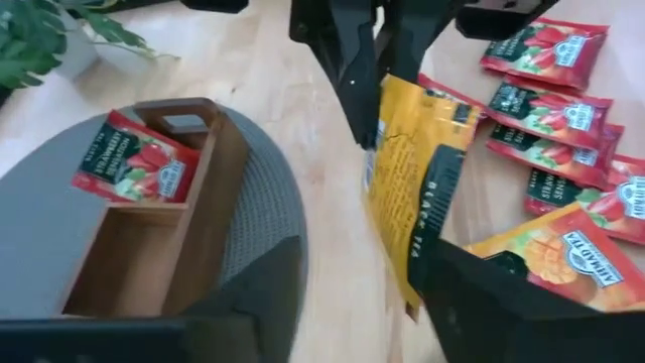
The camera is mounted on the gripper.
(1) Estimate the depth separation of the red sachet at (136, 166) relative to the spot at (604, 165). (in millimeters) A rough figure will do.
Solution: It's 35 mm deeper.
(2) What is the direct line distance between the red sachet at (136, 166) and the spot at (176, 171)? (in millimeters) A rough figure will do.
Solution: Somewhere around 30 mm.
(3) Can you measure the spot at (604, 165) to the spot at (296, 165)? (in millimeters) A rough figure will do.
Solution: I'd say 219 mm.
